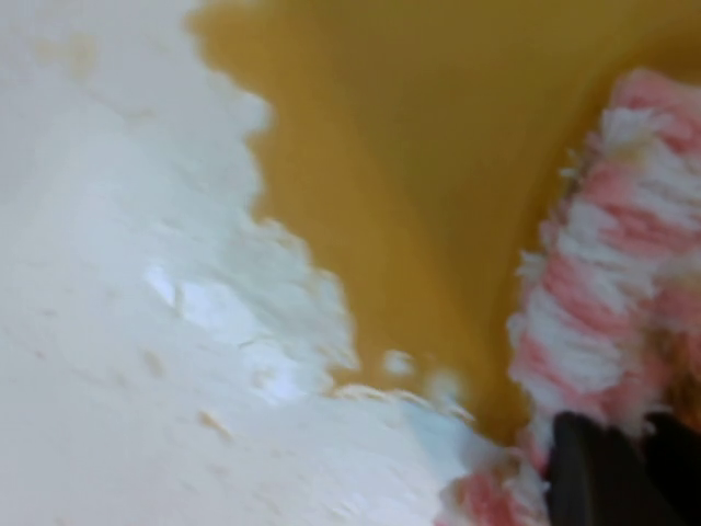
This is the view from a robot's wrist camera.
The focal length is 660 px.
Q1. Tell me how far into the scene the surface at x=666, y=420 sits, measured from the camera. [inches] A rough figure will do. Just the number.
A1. 4

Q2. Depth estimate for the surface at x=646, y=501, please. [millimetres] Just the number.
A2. 84

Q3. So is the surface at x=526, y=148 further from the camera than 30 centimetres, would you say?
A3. No

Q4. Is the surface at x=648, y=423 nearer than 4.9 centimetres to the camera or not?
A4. No

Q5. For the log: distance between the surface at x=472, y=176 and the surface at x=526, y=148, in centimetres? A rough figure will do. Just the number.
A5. 1

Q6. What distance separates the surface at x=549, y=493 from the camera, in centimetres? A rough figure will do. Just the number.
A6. 12

